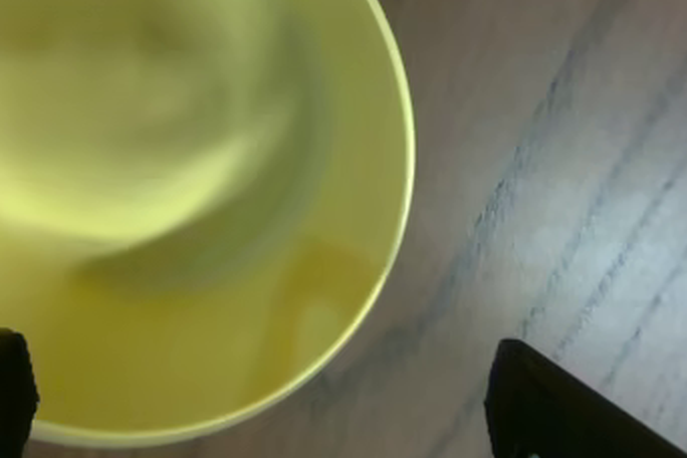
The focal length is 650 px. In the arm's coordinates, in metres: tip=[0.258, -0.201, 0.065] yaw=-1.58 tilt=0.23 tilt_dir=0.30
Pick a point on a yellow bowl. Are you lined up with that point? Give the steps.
Yellow bowl: at (183, 306)
Going straight down, the gripper lands at: (272, 227)
Error right in the picture ≈ -0.021 m
Error up in the picture ≈ -0.018 m
Picture right, in the arm's axes = (cos(yaw), sin(yaw)) = (cos(-1.58), sin(-1.58)) = (-0.009, -1.000)
Picture up, in the arm's axes = (-sin(yaw), cos(yaw)) = (1.000, -0.009)
Move = error right · picture right + error up · picture up = -0.021 · (-0.009, -1.000) + (-0.018) · (1.000, -0.009) = (-0.018, 0.021) m
Goal = tip + move = (0.258, -0.201) + (-0.018, 0.021) = (0.240, -0.180) m
Distance to move = √((-0.018)² + 0.021²) = 0.028 m
Lined up (within 0.02 m)? 0.028 ≥ 0.02, so no
